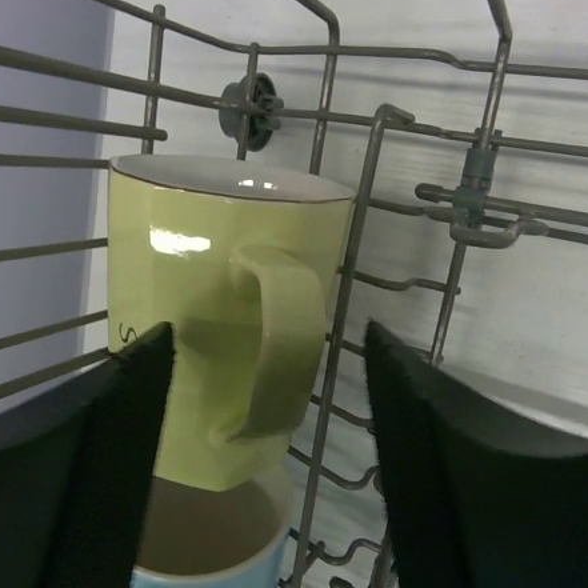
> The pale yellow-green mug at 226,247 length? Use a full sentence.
Physically, the pale yellow-green mug at 226,247 is about 11.8 centimeters in length.
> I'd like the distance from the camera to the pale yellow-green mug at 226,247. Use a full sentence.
Seen from the camera, the pale yellow-green mug at 226,247 lies at a depth of 14.3 centimeters.
